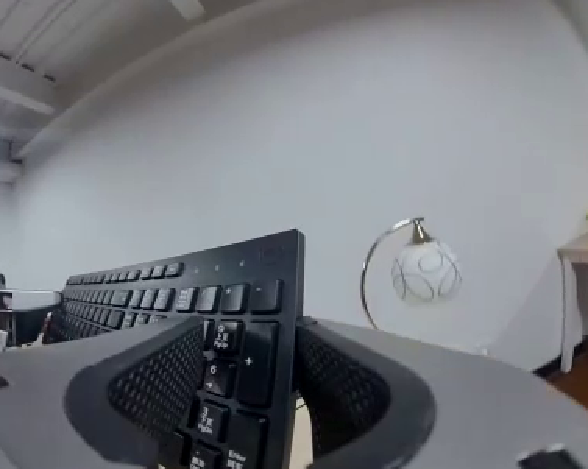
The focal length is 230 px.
How far does the camera sit from pixel (398, 170) (centimetres)?
=> Roughly 111.7 cm.
What distance is pixel (69, 240) from the camera at (centimetres)?
=> Roughly 141.5 cm.
What's the distance to pixel (343, 267) from the camera position (centimetres)?
=> Roughly 117.6 cm.
How far from the camera would you say pixel (331, 183) is (centimetres)?
=> Roughly 115.8 cm.
